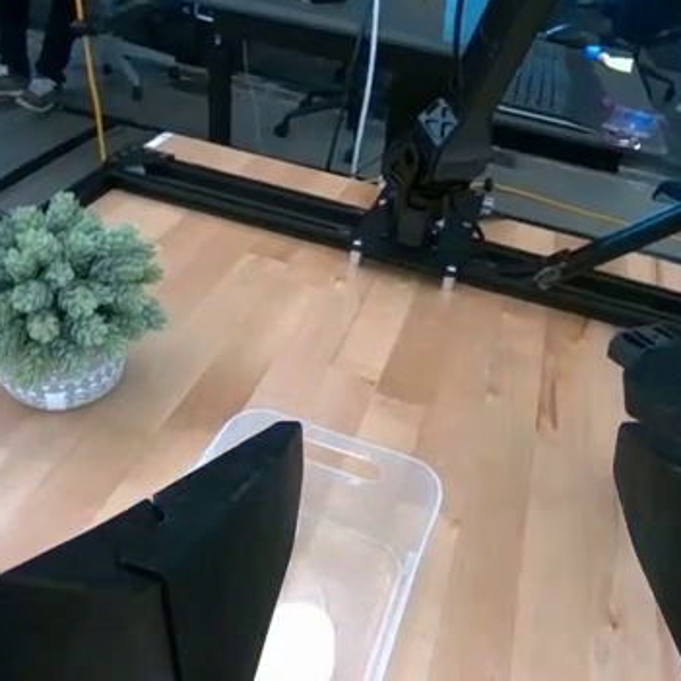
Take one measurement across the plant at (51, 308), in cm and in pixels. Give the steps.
Real size ≈ 12.2 cm
Edges: (23, 208), (69, 372)
Size in pixels = √((69 − 23)² + (372 − 208)²) = 170 px
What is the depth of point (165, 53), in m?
3.398
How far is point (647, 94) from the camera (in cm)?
113.9
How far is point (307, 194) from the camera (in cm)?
77.9
